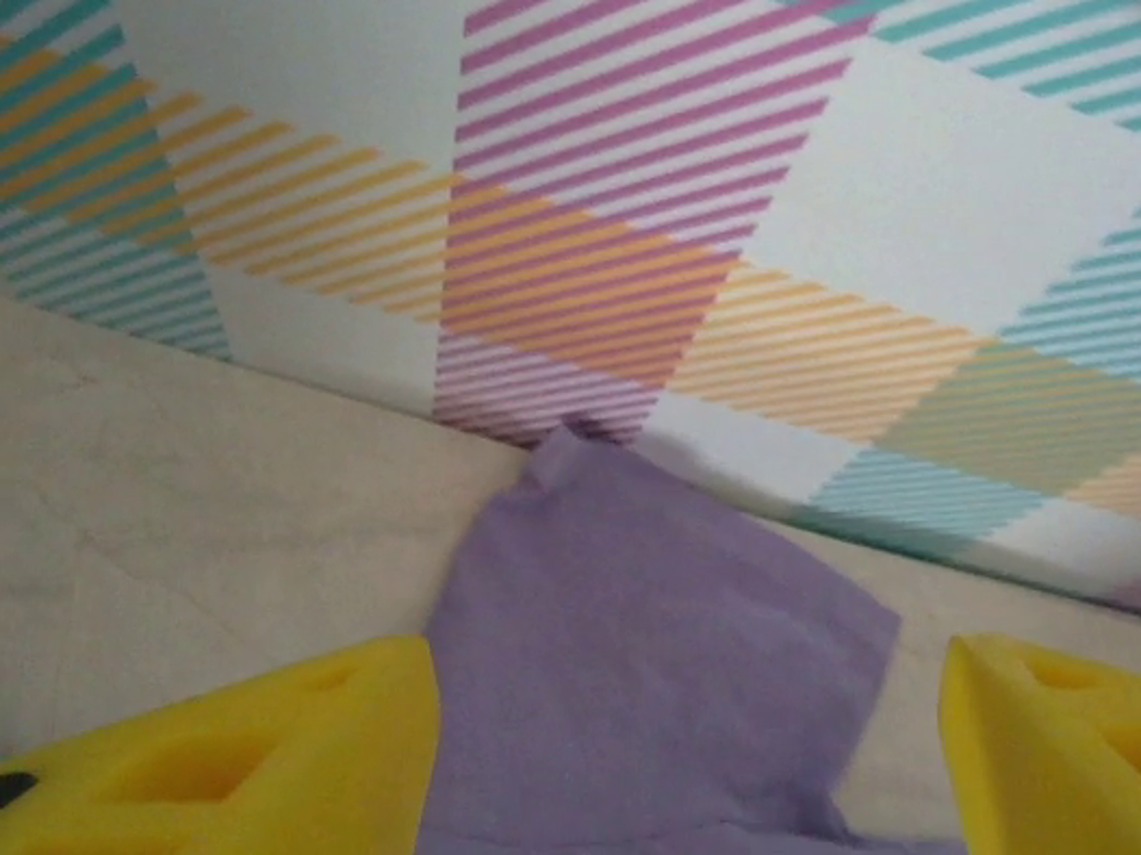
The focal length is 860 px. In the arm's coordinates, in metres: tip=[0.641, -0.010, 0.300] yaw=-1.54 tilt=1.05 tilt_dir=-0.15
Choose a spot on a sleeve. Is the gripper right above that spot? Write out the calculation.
Sleeve: at (651, 639)
Going straight down, the gripper lands at: (467, 836)
Offset right in the image ~ 0.067 m
Offset up in the image ~ 0.075 m
Image right, in the arm's axes = (cos(yaw), sin(yaw)) = (cos(-1.54), sin(-1.54)) = (0.031, -1.000)
Image up, in the arm's axes = (-sin(yaw), cos(yaw)) = (1.000, 0.031)
Move = offset right * image right + offset up * image up = 0.067 * (0.031, -1.000) + 0.075 * (1.000, 0.031) = (0.077, -0.065) m
New position = tip + move = (0.641, -0.010) + (0.077, -0.065) = (0.718, -0.075) m
Length of the move = sqrt(0.077**2 + (-0.065)**2) = 0.101 m
Lined up (within 0.02 m)? 0.101 >= 0.02, so no
